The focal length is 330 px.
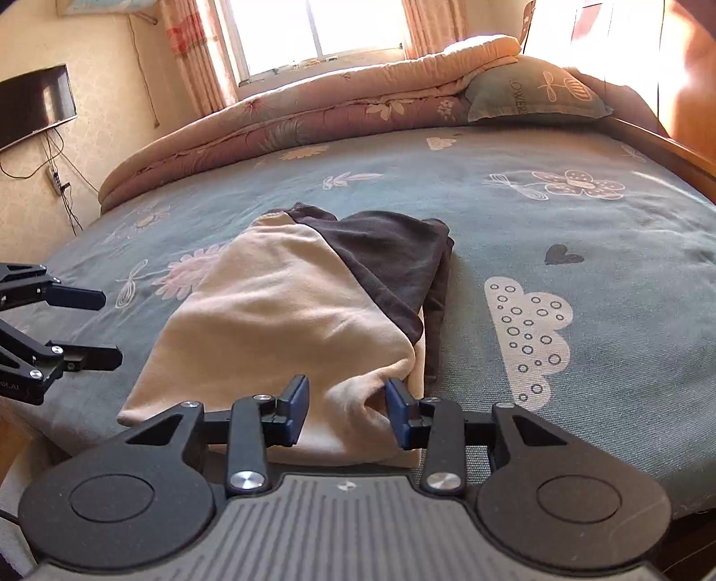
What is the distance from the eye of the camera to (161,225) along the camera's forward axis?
662mm

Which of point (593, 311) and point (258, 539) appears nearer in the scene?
point (258, 539)

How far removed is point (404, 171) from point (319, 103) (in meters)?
0.594

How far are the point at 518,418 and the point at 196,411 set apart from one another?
8.6 centimetres

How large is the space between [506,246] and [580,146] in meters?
0.554

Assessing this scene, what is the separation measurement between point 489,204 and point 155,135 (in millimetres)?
2813

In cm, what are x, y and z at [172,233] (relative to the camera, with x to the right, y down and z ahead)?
(-34.3, -14.6, 59.1)

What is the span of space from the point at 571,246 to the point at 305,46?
9.129ft

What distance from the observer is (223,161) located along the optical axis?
1.073m

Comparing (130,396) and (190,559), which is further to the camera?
(130,396)

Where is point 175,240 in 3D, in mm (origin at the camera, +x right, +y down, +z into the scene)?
(-312, -121, 548)

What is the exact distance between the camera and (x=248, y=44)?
2.110 meters

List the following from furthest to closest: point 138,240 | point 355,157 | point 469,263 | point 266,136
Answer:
point 266,136 → point 355,157 → point 138,240 → point 469,263

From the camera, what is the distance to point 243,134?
1031 mm

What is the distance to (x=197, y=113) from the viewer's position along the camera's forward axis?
229.3 centimetres

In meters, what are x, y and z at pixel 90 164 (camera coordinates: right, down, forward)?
(-1.701, -0.951, 1.588)

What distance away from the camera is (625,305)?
20.5cm

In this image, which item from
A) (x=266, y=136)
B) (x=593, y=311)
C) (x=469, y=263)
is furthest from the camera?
(x=266, y=136)

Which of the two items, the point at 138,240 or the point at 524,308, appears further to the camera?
the point at 138,240

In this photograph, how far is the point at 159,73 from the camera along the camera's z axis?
200.2 cm

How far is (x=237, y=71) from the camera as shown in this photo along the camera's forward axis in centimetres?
220.8

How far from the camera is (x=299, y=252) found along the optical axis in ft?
0.958

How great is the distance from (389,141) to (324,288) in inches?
27.99
